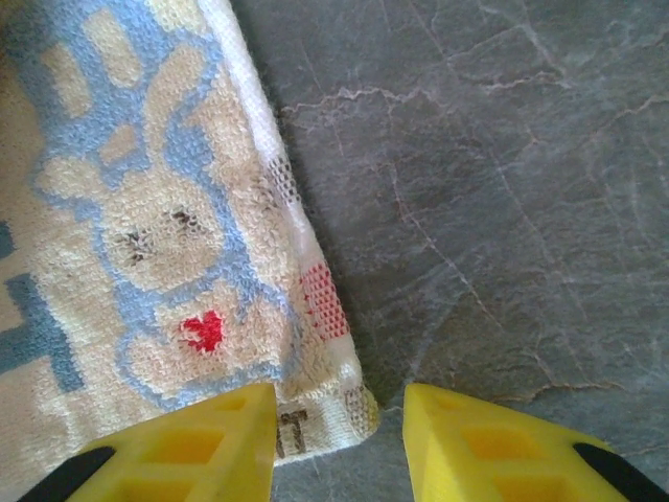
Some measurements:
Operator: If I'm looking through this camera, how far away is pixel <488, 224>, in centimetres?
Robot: ~8.3 centimetres
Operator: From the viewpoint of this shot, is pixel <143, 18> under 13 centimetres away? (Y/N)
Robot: Y
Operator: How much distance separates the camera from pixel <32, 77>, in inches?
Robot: ~4.0 inches
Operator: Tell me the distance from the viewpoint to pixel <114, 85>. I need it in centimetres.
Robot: ~9.7 centimetres
